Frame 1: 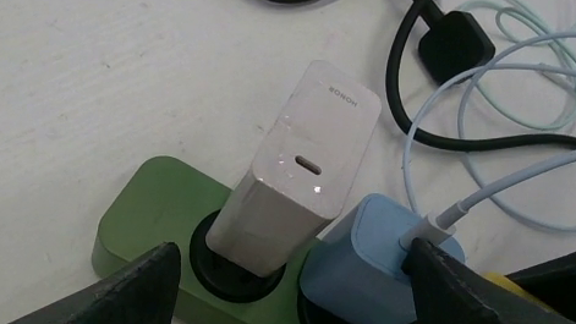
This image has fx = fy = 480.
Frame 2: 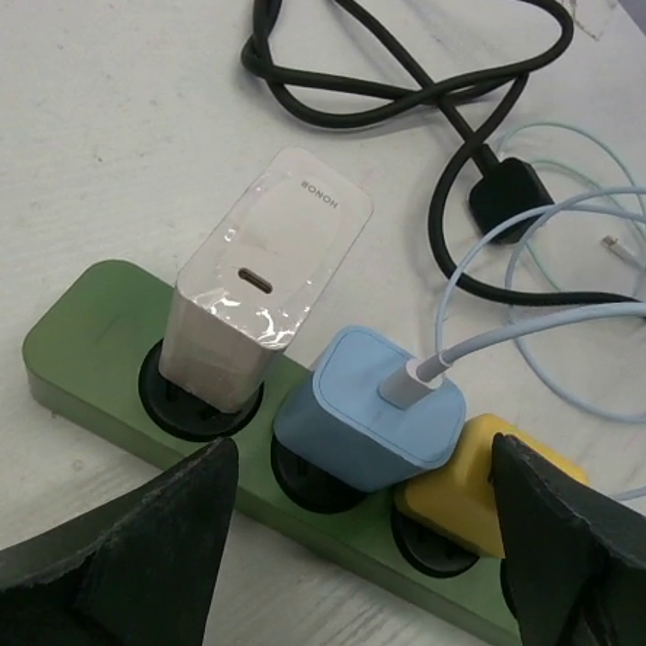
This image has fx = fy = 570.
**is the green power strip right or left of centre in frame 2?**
left

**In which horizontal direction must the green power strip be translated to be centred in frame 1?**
right

